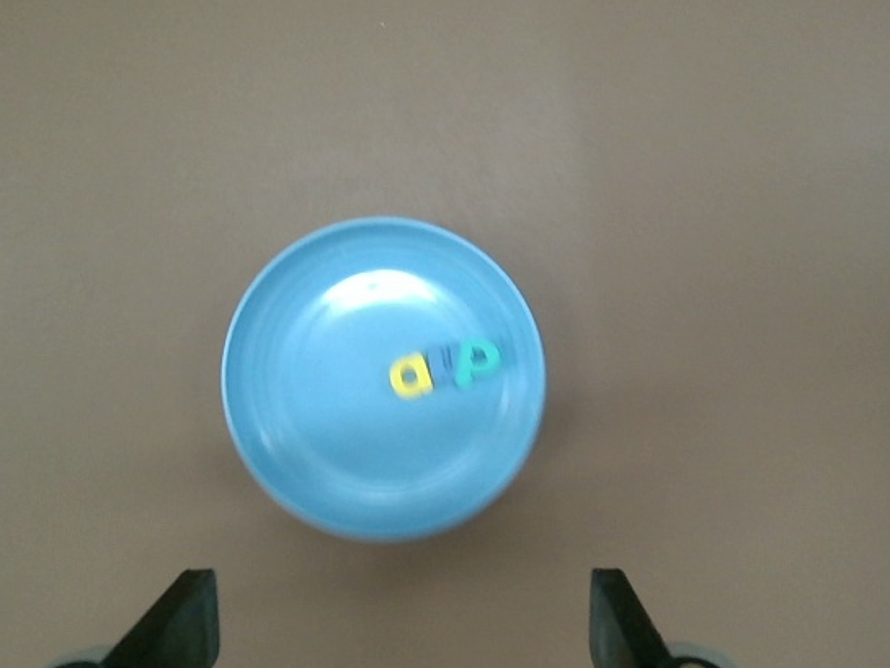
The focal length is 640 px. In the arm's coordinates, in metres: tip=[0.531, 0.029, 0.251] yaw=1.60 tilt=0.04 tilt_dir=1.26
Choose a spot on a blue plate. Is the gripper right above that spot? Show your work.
Blue plate: at (384, 368)
Spot straight below the gripper: (414, 401)
Offset right in the image ≈ -0.019 m
Offset up in the image ≈ 0.022 m
Image right, in the arm's axes = (cos(yaw), sin(yaw)) = (cos(1.60), sin(1.60)) = (-0.029, 1.000)
Image up, in the arm's axes = (-sin(yaw), cos(yaw)) = (-1.000, -0.029)
Move = offset right * image right + offset up * image up = -0.019 * (-0.029, 1.000) + 0.022 * (-1.000, -0.029) = (-0.021, -0.020) m
Target = tip + move = (0.531, 0.029) + (-0.021, -0.020) = (0.510, 0.009) m
Distance to move = sqrt((-0.021)^2 + (-0.020)^2) = 0.029 m
Lined up (within 0.02 m)? 0.029 >= 0.02, so no
